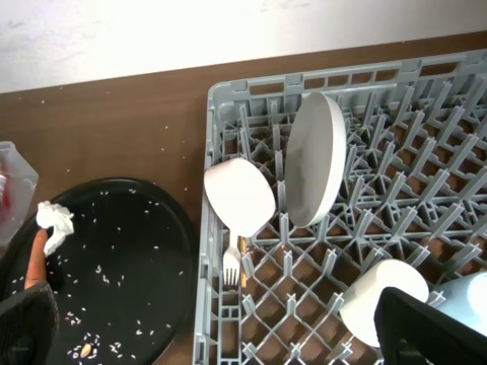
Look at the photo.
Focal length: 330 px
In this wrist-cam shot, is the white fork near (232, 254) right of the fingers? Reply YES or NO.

YES

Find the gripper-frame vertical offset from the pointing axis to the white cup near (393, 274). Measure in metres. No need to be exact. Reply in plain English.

The gripper's vertical error to the white cup near (393, 274), expressed in its own frame, is 0.17 metres down.

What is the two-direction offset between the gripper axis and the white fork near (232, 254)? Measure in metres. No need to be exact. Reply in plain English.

To center the white fork near (232, 254) on the tool axis, the gripper moves 0.03 metres to the right and 0.23 metres down.

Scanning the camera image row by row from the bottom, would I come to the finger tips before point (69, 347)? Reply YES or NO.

NO.

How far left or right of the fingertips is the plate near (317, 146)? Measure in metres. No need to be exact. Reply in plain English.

Lining my fingers up with the plate near (317, 146) takes a sideways move of 0.14 metres to the right.

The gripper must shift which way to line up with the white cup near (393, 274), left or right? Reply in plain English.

Relative to the gripper, the white cup near (393, 274) is on the right.

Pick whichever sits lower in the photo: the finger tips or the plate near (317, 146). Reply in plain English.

In the photo, the finger tips appear lower than the plate near (317, 146).

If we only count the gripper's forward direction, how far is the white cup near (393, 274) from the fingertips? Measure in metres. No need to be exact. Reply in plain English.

Along the tool axis, the white cup near (393, 274) sits beyond the tool tip by 0.22 metres.

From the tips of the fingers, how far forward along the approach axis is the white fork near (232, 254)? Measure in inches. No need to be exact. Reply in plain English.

Depth-wise, along the approach, the white fork near (232, 254) lies in front of the fingers by 13 inches.

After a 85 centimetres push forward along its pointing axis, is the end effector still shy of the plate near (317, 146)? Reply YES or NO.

NO

